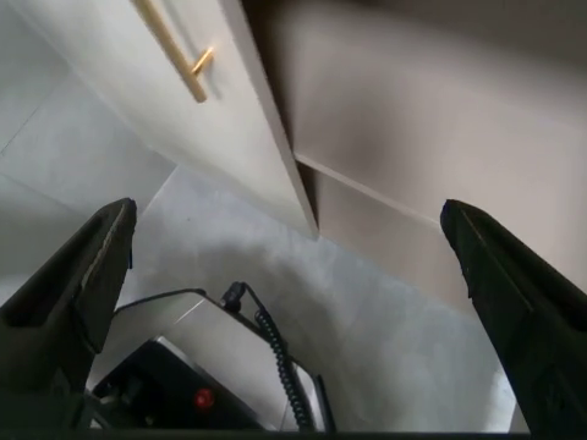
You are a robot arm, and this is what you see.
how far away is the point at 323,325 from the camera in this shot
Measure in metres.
0.768 meters
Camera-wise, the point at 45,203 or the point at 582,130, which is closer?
the point at 582,130
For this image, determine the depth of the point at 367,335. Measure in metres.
0.738 meters
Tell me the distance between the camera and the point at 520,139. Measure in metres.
0.420 meters
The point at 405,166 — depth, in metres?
0.430 meters
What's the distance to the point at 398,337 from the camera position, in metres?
0.720 meters
